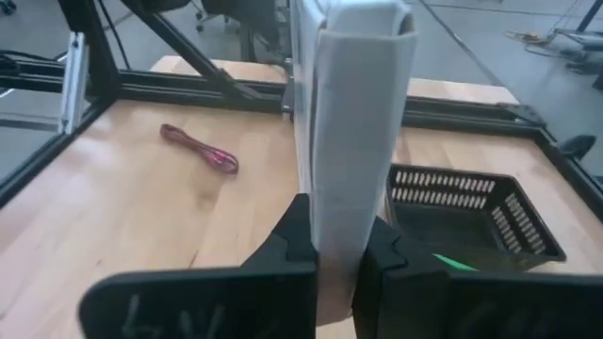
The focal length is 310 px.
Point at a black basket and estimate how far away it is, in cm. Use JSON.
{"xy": [464, 211], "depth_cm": 37.6}
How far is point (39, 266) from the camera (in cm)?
29.2
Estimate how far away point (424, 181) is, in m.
0.36
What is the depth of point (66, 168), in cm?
39.3
